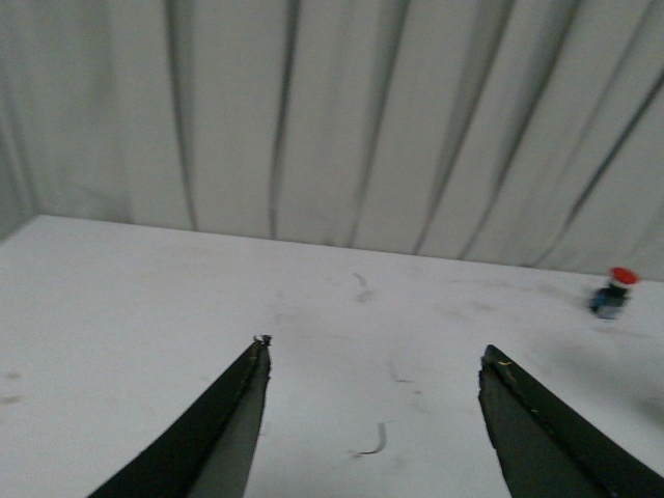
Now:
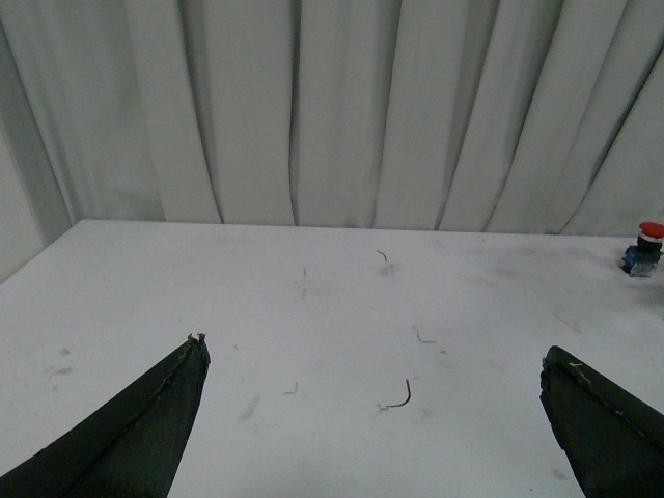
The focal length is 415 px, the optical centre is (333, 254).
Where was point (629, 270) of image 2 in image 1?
[596, 311]
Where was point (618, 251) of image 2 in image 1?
[587, 290]
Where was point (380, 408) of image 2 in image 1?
[353, 455]
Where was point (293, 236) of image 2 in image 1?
[269, 250]
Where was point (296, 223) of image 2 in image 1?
[273, 237]
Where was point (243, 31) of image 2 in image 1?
[234, 37]
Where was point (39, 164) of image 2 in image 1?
out of view
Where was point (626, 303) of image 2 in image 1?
[593, 346]
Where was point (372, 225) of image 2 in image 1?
[351, 245]
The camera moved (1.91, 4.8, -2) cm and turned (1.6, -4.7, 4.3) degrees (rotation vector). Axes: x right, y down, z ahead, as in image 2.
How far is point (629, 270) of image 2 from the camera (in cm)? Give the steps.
Match in image 1: (596, 311)
Lens distortion: small
With the camera's turn undone = (596, 311) rotated by (-1.6, 4.7, -4.3) degrees = (652, 304)
Disparity in y = 304 - 270 = 34 px
Pixels from centre = 304 - 254 = 50 px
Depth = (focal length × move down - pixels from centre × move ahead) / disparity = (415 × 4.8 - 50 × (-2)) / 34 = (1992 - (-100)) / 34 = 2092 / 34 = 61.5 cm
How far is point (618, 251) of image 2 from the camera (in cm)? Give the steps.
Match in image 1: (587, 290)
Lens distortion: small
With the camera's turn undone = (587, 290) rotated by (-1.6, 4.7, -4.3) degrees = (640, 282)
Disparity in y = 282 - 251 = 31 px
Pixels from centre = 282 - 254 = 28 px
Depth = (focal length × move down - pixels from centre × move ahead) / disparity = (415 × 4.8 - 28 × (-2)) / 31 = (1992 - (-56)) / 31 = 2048 / 31 = 66.1 cm
